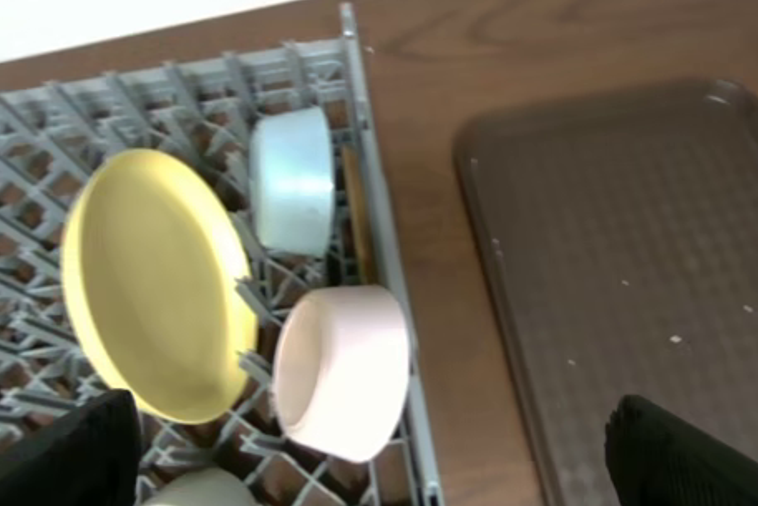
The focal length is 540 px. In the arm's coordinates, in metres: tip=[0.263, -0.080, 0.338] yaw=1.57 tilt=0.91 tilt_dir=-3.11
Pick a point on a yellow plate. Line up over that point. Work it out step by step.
Yellow plate: at (163, 321)
Going straight down, the gripper lands at: (390, 476)
Gap right in the image ≈ -0.153 m
Gap up in the image ≈ 0.092 m
Image right, in the arm's axes = (cos(yaw), sin(yaw)) = (cos(1.57), sin(1.57)) = (0.001, 1.000)
Image up, in the arm's axes = (-sin(yaw), cos(yaw)) = (-1.000, 0.001)
Move = gap right × image right + gap up × image up = -0.153 × (0.001, 1.000) + 0.092 × (-1.000, 0.001) = (-0.092, -0.153) m
Target = tip + move = (0.263, -0.080) + (-0.092, -0.153) = (0.171, -0.233) m
Length of the move = √((-0.092)² + (-0.153)²) = 0.179 m
Lined up before moving (within 0.02 m)? 0.179 ≥ 0.02, so no
